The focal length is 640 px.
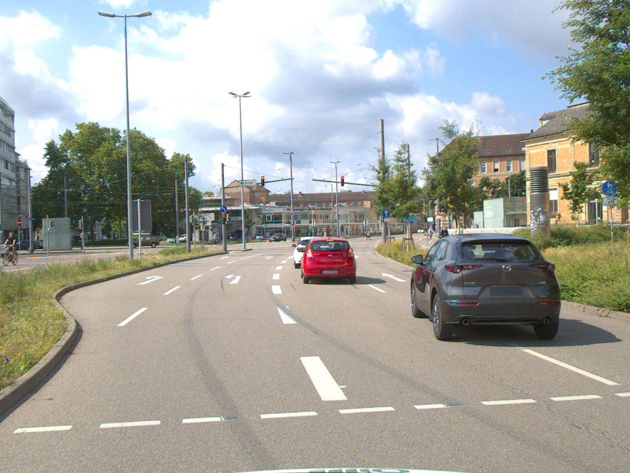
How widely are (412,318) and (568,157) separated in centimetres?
6255

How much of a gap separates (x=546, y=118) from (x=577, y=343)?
69.5 metres

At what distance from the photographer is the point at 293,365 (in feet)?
25.0

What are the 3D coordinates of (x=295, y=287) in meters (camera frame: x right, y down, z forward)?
(-0.61, 1.50, 19.90)

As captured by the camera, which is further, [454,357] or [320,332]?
[320,332]

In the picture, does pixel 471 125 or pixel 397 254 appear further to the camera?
pixel 397 254

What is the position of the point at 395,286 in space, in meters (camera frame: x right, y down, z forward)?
(2.46, 1.45, 19.39)

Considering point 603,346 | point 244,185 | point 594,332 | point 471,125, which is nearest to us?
point 603,346

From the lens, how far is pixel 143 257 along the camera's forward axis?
34.7 m

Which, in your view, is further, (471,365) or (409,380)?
(471,365)

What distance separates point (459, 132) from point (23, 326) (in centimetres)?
1789

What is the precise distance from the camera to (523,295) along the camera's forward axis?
337 inches

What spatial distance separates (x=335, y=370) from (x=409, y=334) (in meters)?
2.83

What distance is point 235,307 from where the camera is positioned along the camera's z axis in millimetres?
13854

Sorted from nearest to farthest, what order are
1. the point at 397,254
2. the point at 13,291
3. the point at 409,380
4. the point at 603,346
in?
the point at 409,380
the point at 603,346
the point at 13,291
the point at 397,254

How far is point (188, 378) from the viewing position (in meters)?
7.01

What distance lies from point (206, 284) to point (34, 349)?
1224cm

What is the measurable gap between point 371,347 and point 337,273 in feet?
36.7

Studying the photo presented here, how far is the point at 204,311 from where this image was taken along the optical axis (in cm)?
1316

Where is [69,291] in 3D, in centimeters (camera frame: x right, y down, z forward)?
(-692, 149, 1807)

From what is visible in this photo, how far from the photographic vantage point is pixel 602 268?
13.8 meters

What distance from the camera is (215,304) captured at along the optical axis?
14706 mm

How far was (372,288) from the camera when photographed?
18.6 m
